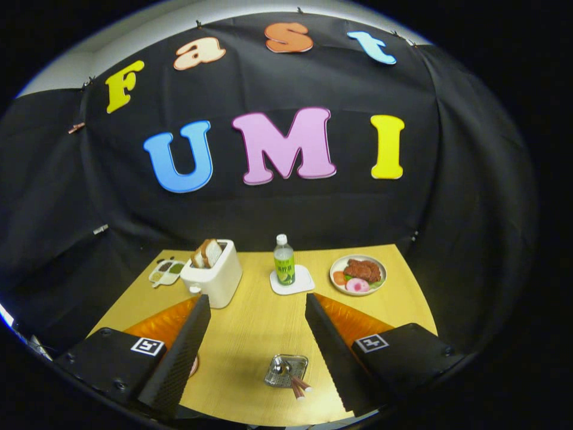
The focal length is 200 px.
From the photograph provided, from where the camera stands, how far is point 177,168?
77.0 centimetres

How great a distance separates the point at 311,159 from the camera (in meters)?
0.740

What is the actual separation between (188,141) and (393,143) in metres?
0.874

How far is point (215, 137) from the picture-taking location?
70.5 centimetres

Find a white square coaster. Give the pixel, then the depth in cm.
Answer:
(302, 281), 63.4 cm

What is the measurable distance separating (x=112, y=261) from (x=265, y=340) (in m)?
1.147

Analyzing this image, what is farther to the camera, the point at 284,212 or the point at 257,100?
the point at 284,212

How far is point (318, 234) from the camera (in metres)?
0.902

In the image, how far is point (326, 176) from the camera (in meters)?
0.772

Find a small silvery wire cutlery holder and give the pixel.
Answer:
(287, 369)

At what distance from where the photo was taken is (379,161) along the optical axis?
74.0cm

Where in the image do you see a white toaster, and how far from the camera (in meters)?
(215, 278), 0.500 meters

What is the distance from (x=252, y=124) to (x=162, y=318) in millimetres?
761

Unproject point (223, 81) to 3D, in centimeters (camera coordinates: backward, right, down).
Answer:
(-58.6, -22.6, -63.0)

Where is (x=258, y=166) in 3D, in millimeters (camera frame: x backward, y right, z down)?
(-762, -108, -223)

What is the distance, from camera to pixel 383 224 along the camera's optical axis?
88.7cm

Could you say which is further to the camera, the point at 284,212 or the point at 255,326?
the point at 284,212

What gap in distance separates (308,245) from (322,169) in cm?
41.7

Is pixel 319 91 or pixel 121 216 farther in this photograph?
pixel 121 216

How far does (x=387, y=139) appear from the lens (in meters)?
0.690
